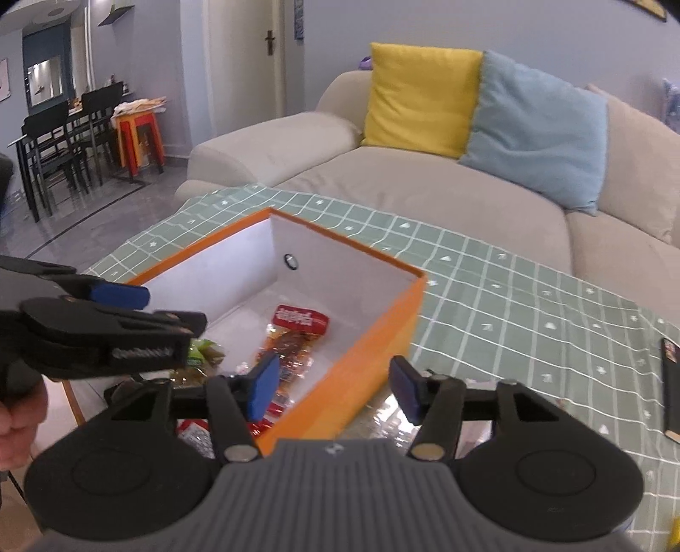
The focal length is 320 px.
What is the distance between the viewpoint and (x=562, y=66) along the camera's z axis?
723mm

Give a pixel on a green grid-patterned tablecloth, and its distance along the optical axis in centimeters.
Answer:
[510,297], 42.1 centimeters

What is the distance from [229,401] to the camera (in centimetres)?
7.6

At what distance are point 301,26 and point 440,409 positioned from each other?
290.6 centimetres

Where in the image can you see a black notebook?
(672, 382)

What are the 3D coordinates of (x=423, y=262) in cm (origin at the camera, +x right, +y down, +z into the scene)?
(13.8, -3.7, 48.6)

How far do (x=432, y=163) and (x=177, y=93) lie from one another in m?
1.968

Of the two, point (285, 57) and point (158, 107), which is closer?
point (158, 107)

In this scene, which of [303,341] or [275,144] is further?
[275,144]

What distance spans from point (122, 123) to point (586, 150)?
2635 mm

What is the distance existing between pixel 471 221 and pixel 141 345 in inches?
23.86

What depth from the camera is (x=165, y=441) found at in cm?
5.4

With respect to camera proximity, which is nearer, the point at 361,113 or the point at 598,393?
the point at 598,393

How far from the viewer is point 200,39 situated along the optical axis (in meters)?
1.570

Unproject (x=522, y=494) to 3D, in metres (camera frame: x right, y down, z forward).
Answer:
(0.033, 0.037, 0.040)

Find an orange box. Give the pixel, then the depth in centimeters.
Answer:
(374,336), 22.3 centimeters

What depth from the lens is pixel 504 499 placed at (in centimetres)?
4.0

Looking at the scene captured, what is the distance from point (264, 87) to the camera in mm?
2357

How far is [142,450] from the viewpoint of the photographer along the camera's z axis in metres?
0.050

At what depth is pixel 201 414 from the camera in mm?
81
